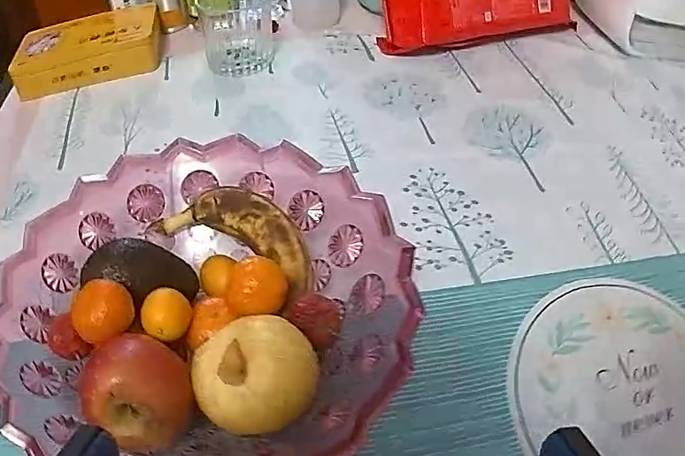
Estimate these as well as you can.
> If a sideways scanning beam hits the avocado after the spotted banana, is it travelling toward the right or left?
left
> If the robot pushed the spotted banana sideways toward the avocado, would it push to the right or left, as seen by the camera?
left
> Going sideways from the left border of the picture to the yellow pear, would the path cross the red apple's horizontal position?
yes
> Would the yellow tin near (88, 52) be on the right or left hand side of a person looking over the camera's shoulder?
left
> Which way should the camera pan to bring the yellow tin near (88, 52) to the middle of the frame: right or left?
left
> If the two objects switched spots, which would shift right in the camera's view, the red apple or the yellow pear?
the red apple
